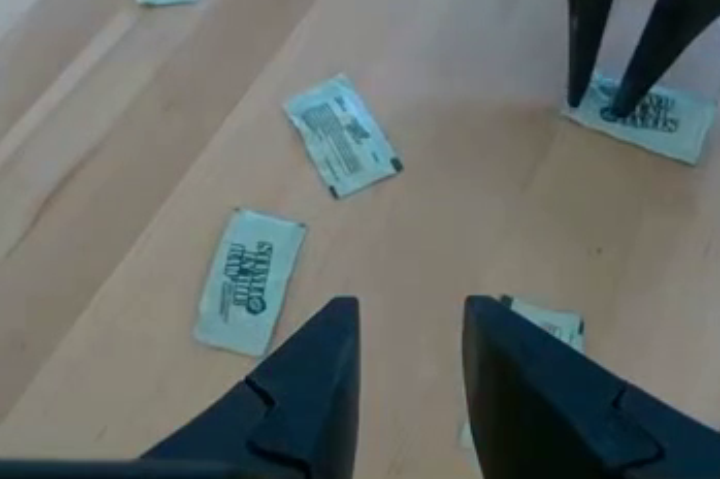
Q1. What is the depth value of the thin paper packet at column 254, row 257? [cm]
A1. The camera is 28.5 cm from the thin paper packet at column 254, row 257.

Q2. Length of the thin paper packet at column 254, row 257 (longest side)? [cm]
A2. Best guess, 6.1 cm.

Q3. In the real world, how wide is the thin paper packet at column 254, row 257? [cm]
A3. Just about 3.3 cm.

